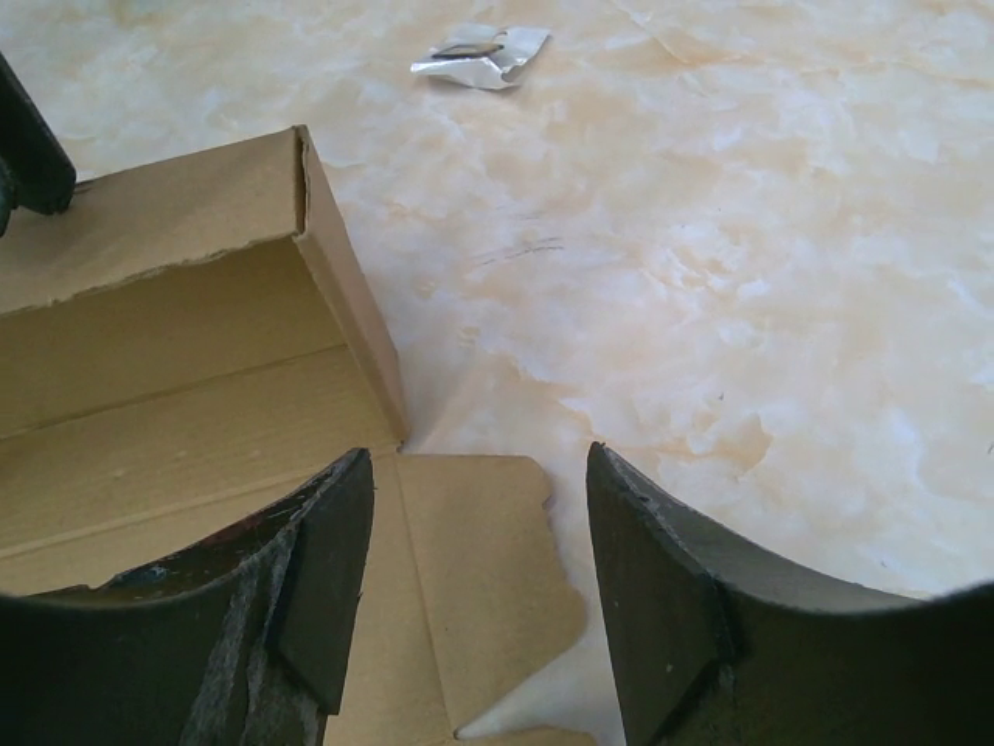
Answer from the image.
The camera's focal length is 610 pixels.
Input: Still short of the small wrapper after the jaws advance 51 cm straight ahead?
Output: no
